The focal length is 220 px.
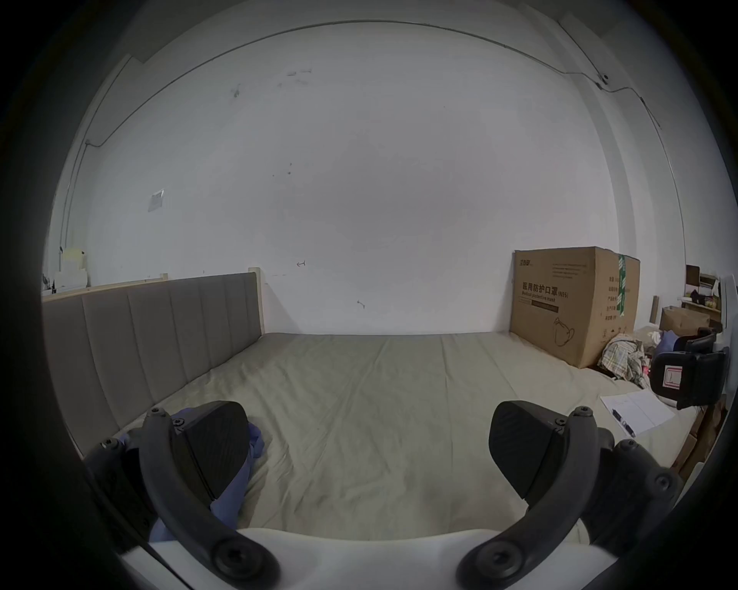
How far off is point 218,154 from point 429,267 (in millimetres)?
1628

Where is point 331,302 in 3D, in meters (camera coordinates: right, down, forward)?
(-0.207, 0.035, 1.193)

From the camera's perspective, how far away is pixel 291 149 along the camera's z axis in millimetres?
1076

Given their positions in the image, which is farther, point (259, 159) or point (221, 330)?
point (259, 159)

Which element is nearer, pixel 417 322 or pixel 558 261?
pixel 558 261

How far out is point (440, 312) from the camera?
3.883 feet

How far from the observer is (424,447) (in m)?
0.38

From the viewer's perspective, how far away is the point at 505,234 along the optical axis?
1.10m

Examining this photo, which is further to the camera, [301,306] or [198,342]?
[301,306]

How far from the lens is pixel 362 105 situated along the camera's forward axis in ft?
3.32

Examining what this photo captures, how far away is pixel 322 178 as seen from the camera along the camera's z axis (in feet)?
3.61

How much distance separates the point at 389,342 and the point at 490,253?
2.525ft

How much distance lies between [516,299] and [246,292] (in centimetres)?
152.0

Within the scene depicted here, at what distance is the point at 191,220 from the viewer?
1.15m

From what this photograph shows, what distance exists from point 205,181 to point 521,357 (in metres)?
2.13

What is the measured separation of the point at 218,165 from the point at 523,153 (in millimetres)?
2051

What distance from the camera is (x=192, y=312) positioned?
2.009 feet

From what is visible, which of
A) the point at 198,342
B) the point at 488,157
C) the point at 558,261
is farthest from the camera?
the point at 488,157

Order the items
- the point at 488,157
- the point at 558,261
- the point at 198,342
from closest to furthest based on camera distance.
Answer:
the point at 198,342
the point at 558,261
the point at 488,157

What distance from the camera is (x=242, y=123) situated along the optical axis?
1042mm

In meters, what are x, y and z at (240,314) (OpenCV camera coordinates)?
(-0.624, 0.088, 0.938)

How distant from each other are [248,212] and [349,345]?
991mm

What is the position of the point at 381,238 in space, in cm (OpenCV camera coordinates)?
(6.7, -30.6, 114.1)
